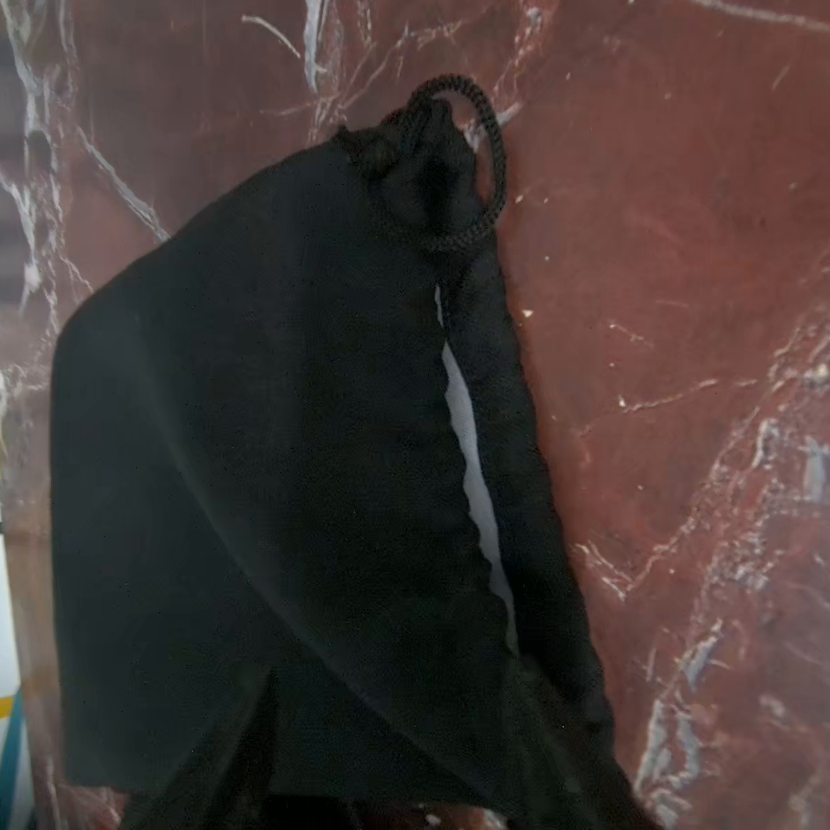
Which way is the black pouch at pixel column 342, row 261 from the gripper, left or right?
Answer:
Left
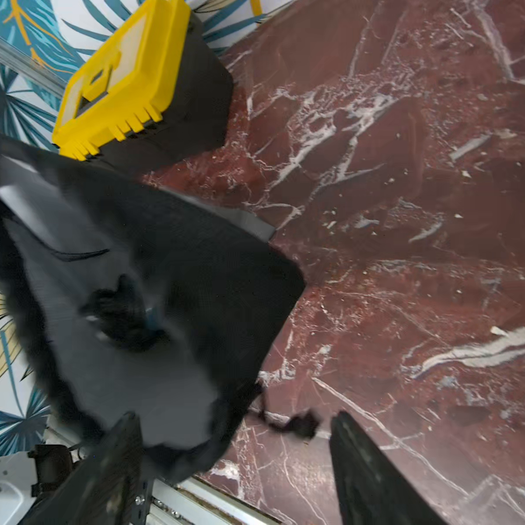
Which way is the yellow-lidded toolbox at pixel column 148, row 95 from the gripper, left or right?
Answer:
Left
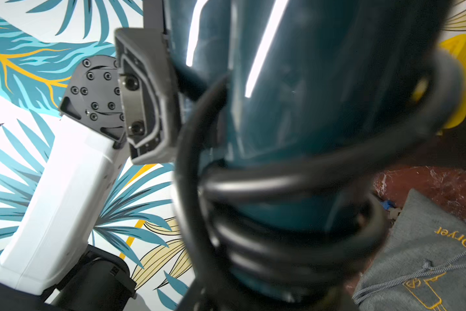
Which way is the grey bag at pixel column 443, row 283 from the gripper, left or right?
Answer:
Right
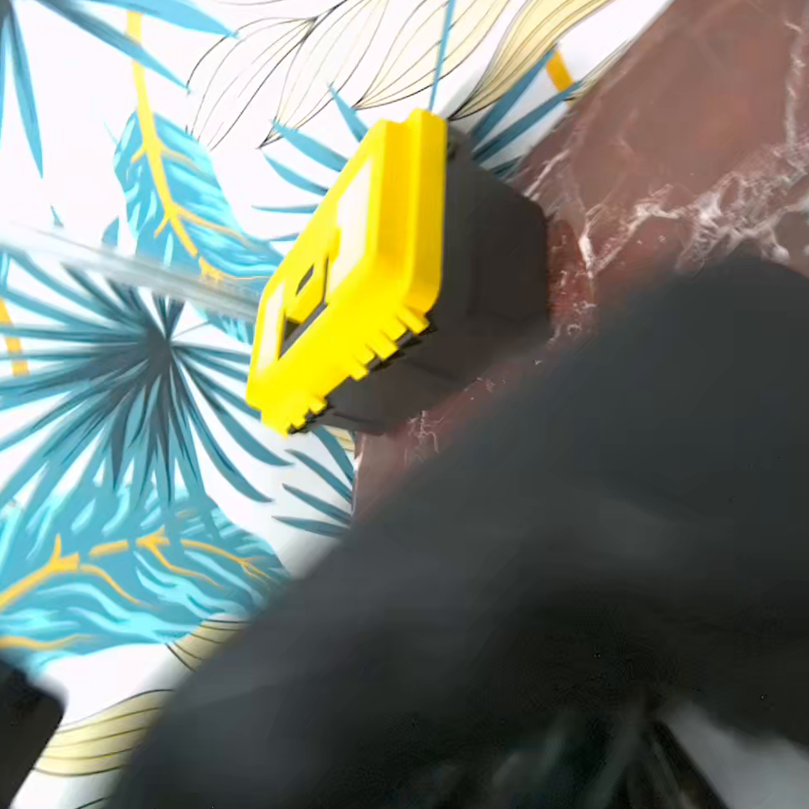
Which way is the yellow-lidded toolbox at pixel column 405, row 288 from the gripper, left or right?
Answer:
Left
